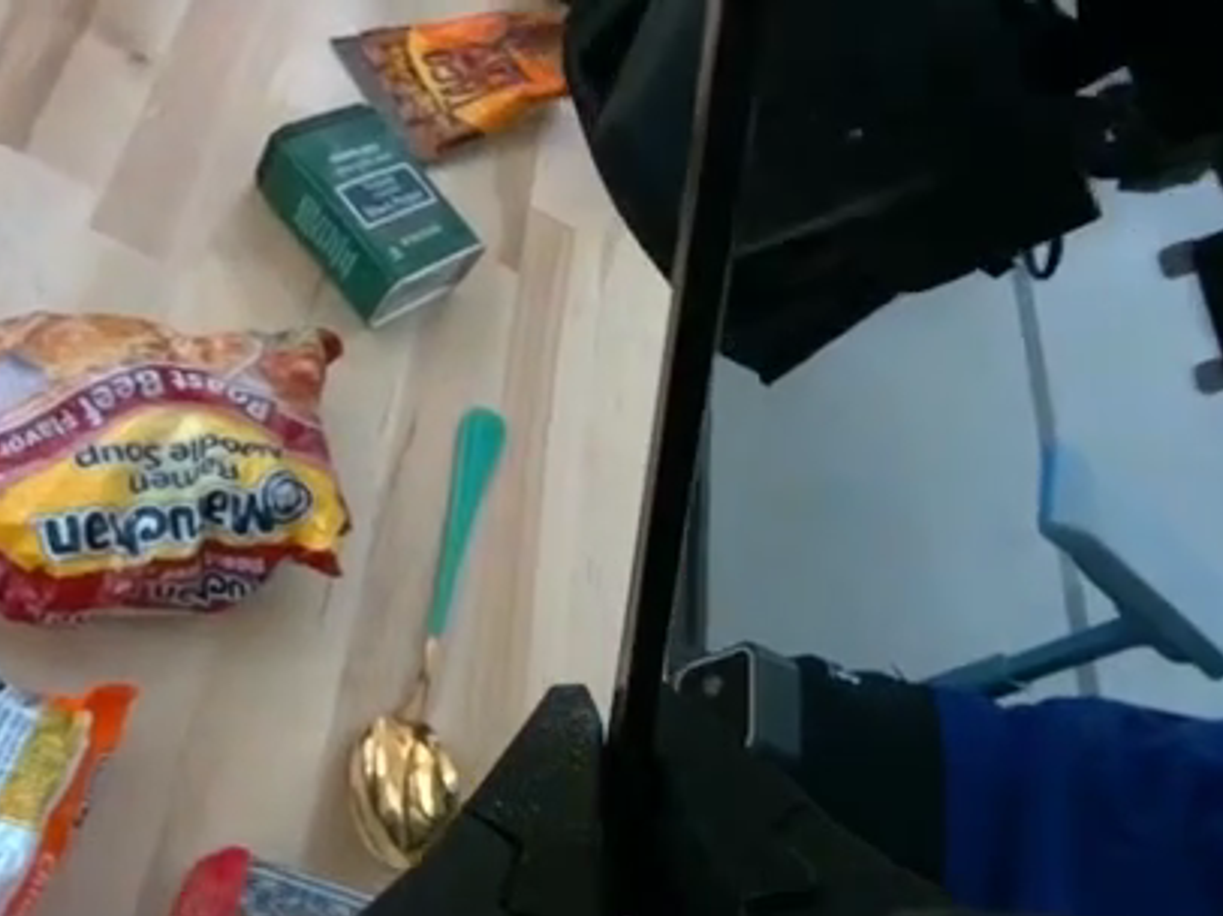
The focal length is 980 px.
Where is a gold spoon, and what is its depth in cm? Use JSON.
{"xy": [405, 778], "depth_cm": 32.3}
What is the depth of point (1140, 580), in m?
0.728
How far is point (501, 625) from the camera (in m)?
0.387
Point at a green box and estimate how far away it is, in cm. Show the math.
Position in the image: (378, 224)
Edges: (295, 122), (434, 296)
Size in the image = sqrt((434 - 295)^2 + (296 - 122)^2) = 223 px
Physical size ≈ 8.8 cm
Depth = focal length * physical size / size in the image = 980 * 8.8 / 223 = 38.7 cm
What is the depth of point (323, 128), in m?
0.400
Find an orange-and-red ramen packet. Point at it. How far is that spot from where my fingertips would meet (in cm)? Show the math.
Where the fingertips would meet: at (592, 722), depth ≈ 11.0 cm
Orange-and-red ramen packet: at (128, 435), depth ≈ 29.7 cm
Ahead = object depth - fingertip depth = 29.7 - 11.0 = 18.7 cm
Right of the fingertips ≈ -12.4 cm
Down from the fingertips ≈ -5.4 cm
Total distance = sqrt(ahead^2 + right^2 + down^2) = sqrt(18.7^2 + (-12.4)^2 + (-5.4)^2) = 23.1 cm
